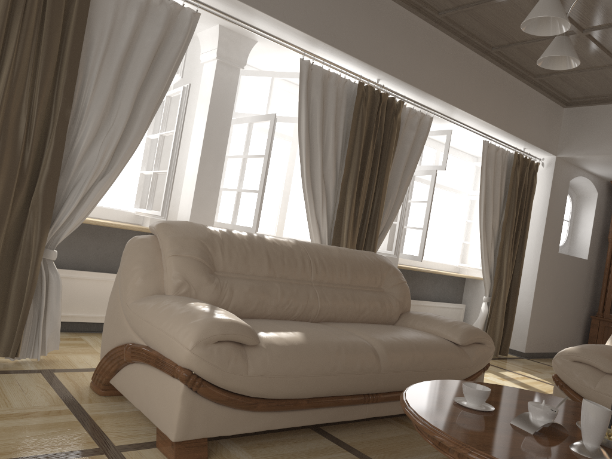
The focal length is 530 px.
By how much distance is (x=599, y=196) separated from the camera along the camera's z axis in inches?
267

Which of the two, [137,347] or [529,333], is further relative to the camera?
[529,333]

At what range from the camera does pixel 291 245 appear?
10.2ft

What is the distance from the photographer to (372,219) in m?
4.37

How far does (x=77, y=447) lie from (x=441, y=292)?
5.04 metres

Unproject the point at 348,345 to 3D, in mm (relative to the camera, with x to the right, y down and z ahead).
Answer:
(203, 553, 2520)

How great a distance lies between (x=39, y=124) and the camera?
2766 millimetres

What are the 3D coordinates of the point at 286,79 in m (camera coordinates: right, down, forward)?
(-0.18, -1.35, 4.79)

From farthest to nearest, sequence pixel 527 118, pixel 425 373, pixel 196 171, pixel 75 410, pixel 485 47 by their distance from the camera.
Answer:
1. pixel 527 118
2. pixel 485 47
3. pixel 196 171
4. pixel 425 373
5. pixel 75 410

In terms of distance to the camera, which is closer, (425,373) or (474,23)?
(425,373)

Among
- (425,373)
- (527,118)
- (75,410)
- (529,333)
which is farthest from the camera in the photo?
(529,333)

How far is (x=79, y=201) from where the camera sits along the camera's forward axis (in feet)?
9.85

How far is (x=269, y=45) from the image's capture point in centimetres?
398

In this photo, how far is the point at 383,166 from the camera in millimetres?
4392

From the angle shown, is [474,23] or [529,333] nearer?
[474,23]

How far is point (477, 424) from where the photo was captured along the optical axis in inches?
70.3

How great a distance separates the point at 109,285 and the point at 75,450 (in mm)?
1915

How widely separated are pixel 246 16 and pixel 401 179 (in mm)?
1912

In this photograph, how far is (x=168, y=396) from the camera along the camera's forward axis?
6.70ft

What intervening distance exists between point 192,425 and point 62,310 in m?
1.96

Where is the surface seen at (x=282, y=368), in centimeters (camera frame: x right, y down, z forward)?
(-10, 58, 221)

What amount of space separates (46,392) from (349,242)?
2.34 meters

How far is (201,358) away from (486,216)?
14.2ft
